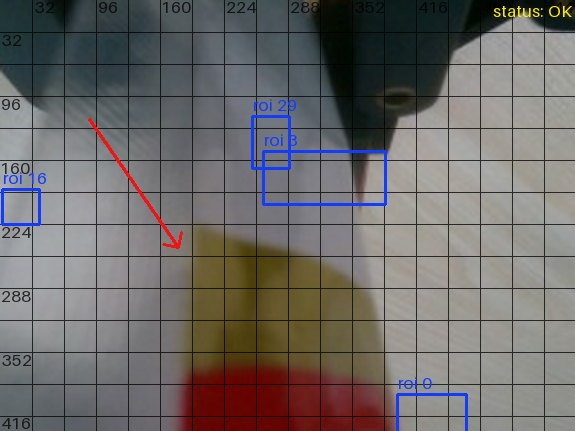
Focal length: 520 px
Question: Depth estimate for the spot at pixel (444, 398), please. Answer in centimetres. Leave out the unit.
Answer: 42.5

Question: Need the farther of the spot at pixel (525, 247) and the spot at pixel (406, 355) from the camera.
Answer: spot at pixel (406, 355)

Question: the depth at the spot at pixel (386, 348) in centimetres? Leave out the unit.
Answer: 35.5

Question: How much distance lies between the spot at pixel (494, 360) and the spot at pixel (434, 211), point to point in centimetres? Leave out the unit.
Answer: 18.1

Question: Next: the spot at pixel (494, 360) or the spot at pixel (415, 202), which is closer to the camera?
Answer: spot at pixel (415, 202)

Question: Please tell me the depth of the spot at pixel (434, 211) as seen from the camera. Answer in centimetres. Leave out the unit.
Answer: 23.4

